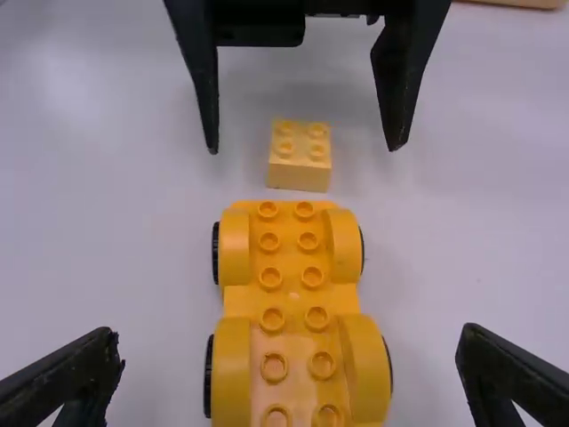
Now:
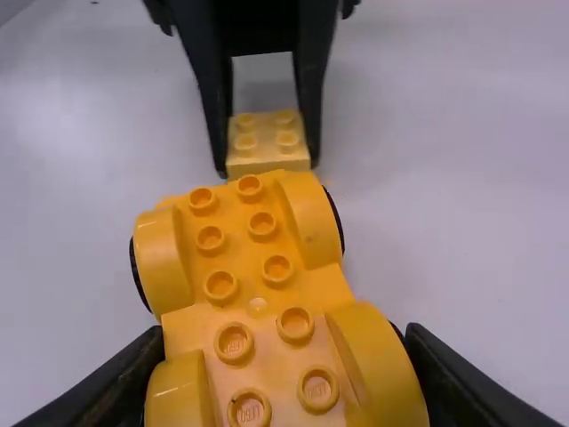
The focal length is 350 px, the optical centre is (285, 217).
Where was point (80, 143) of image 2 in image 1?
[144, 127]
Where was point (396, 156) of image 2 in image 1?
[406, 173]
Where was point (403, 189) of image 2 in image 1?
[410, 200]
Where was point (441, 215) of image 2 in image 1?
[436, 224]
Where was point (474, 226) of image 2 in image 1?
[458, 235]
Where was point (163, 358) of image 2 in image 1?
on the gripper
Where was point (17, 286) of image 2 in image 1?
[117, 245]
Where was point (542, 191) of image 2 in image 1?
[507, 214]
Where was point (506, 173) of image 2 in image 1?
[484, 198]
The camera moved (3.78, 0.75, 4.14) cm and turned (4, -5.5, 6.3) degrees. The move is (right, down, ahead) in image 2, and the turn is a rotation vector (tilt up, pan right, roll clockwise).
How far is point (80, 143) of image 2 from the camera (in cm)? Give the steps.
In image 1: (144, 127)
Lens distortion: small
Without the rotation = (144, 127) rotated by (-4, 5.5, -6.3) degrees = (176, 169)
Parallax in x = 176 - 80 = 96 px
Pixels from centre = 176 - 285 = -109 px
Depth = (focal length * move right - pixels from centre * move ahead) / parallax = (350 * 3.78 - (-109) * 4.14) / 96 = (1323 - (-451.26)) / 96 = 1774.26 / 96 = 18.5 cm
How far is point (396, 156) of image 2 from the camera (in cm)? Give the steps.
In image 1: (406, 173)
Lens distortion: small
Without the rotation = (406, 173) rotated by (-4, 5.5, -6.3) degrees = (439, 181)
Parallax in x = 439 - 396 = 43 px
Pixels from centre = 439 - 285 = 154 px
Depth = (focal length * move right - pixels from centre * move ahead) / parallax = (350 * 3.78 - 154 * 4.14) / 43 = (1323 - 637.56) / 43 = 685.44 / 43 = 15.9 cm
